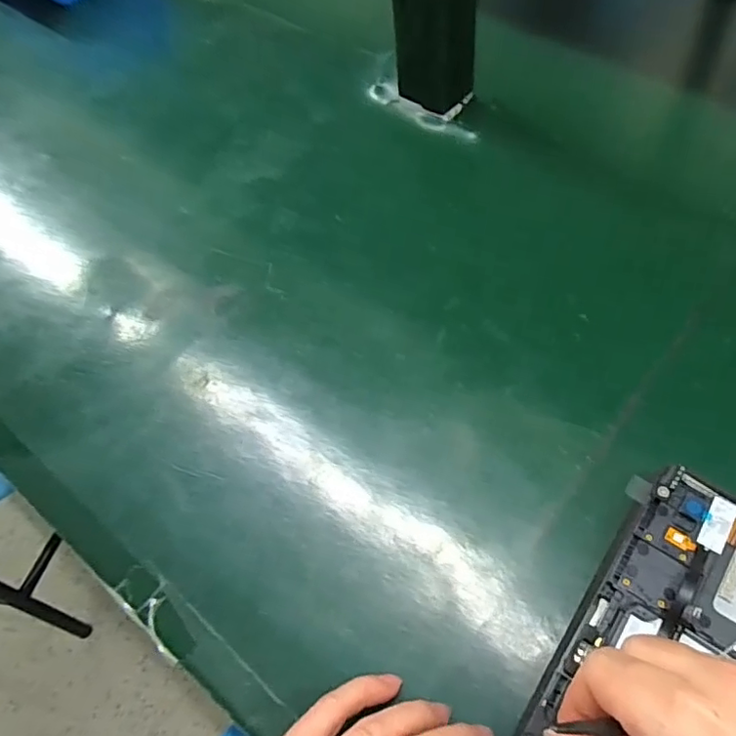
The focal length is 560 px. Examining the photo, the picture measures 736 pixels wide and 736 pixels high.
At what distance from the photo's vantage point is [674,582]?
0.661 feet

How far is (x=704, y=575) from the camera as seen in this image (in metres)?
0.201

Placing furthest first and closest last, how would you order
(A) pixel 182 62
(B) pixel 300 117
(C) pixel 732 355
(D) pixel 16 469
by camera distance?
(A) pixel 182 62 > (B) pixel 300 117 > (D) pixel 16 469 > (C) pixel 732 355

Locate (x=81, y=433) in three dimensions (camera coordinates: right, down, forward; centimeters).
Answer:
(-14.7, 3.6, 31.5)

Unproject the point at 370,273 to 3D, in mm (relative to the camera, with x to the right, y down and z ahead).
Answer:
(4, -58, 358)

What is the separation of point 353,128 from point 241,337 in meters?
0.193

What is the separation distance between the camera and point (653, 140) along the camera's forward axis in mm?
369

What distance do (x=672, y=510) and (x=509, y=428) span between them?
0.291 ft

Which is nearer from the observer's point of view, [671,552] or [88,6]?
[671,552]

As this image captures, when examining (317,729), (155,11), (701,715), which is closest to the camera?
(701,715)

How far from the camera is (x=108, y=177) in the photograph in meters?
0.430

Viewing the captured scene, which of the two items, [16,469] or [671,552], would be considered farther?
[16,469]

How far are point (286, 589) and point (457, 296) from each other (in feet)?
0.623

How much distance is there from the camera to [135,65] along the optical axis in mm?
512

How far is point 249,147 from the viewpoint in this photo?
0.432 meters

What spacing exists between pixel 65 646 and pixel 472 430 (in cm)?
100.1

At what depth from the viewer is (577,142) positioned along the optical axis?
0.381m

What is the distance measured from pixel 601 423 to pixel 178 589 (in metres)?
0.218

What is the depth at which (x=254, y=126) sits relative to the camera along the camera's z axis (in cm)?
44.5

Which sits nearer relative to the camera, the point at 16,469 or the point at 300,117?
the point at 16,469

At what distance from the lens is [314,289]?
0.355m

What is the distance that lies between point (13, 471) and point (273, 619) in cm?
16.0

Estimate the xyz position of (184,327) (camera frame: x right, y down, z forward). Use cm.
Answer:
(-10.5, -2.3, 34.9)
